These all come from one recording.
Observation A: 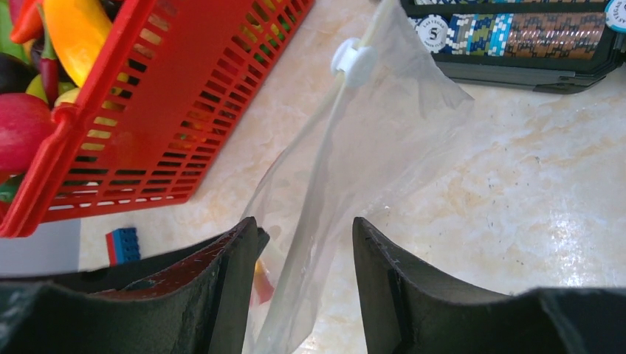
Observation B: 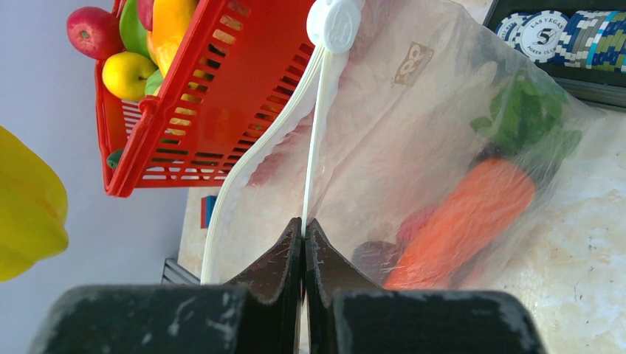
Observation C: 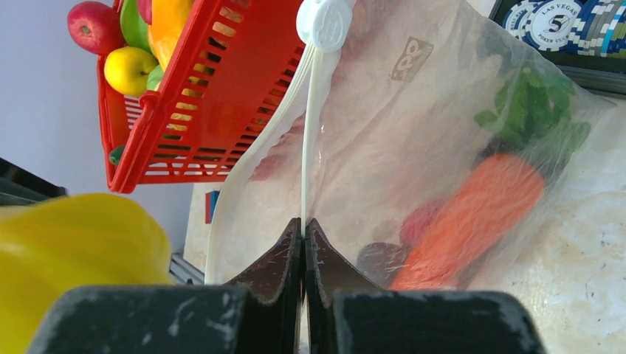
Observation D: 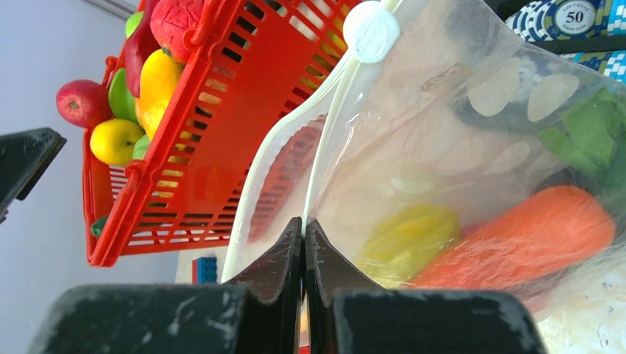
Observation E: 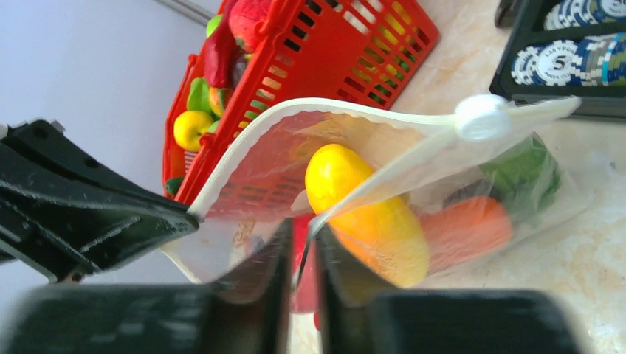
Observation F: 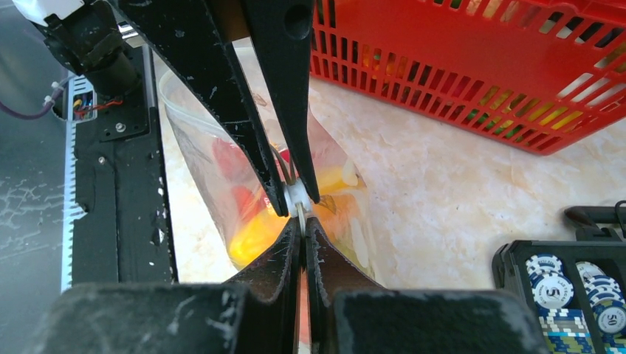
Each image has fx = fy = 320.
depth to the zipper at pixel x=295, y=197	13.0 centimetres.
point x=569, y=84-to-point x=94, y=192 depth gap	10.5 centimetres.
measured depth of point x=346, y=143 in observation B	14.9 centimetres.
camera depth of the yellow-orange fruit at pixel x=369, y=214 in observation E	18.3 centimetres.
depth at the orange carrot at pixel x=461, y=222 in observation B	23.0 centimetres.
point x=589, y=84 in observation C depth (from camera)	23.9 centimetres.
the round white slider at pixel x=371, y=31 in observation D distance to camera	10.7 centimetres.
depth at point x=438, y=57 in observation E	44.7 centimetres.
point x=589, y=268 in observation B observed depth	25.5 centimetres.
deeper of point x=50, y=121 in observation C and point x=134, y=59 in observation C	Point x=50, y=121 in observation C.
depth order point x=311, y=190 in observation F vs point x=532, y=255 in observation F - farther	Point x=532, y=255 in observation F.
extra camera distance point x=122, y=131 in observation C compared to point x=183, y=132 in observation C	8.3 centimetres.
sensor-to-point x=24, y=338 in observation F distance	34.9 centimetres.
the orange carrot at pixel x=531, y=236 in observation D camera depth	22.2 centimetres.
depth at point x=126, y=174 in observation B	37.2 centimetres.
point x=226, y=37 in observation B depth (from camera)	32.2 centimetres.
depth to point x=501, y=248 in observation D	22.8 centimetres.
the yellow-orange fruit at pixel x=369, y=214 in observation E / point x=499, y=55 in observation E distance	31.5 centimetres.
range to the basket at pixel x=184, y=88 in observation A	36.9 centimetres.
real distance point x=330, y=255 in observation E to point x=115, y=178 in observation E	17.2 centimetres.
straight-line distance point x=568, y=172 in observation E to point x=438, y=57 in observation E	23.4 centimetres.
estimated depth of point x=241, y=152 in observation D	39.2 centimetres.
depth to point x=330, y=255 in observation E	9.8 centimetres.
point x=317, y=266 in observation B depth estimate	8.9 centimetres.
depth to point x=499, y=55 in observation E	37.4 centimetres.
